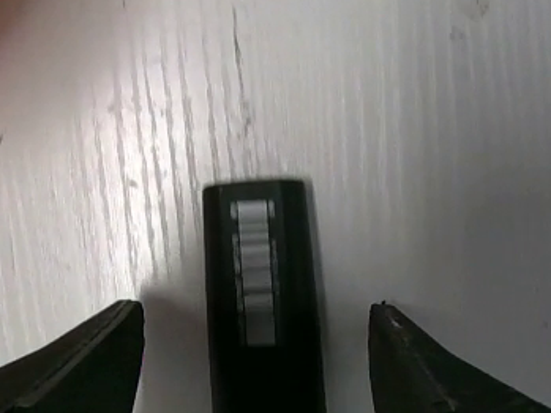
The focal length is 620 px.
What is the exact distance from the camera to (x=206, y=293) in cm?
15.4

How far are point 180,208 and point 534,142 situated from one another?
3.38 inches

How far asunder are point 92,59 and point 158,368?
0.258 ft

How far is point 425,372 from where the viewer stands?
0.316 ft

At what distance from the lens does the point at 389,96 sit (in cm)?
14.8

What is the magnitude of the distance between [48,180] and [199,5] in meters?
0.057

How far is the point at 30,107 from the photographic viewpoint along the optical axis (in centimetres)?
15.5

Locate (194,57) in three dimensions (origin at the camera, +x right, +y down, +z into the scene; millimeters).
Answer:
(-19, -36, 152)

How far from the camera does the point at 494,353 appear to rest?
0.488ft

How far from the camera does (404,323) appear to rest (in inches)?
4.92

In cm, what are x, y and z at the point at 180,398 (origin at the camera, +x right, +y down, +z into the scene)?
(-2.4, 4.9, 15.5)

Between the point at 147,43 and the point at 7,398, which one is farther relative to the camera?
the point at 147,43

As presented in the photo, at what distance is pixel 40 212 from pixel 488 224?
4.35 inches

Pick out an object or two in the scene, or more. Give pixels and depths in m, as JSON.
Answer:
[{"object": "yellow marker", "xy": [267, 385], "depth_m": 0.139}]

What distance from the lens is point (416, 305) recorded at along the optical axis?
150mm

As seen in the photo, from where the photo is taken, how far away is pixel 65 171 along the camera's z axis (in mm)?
155

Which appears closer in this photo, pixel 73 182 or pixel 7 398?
pixel 7 398
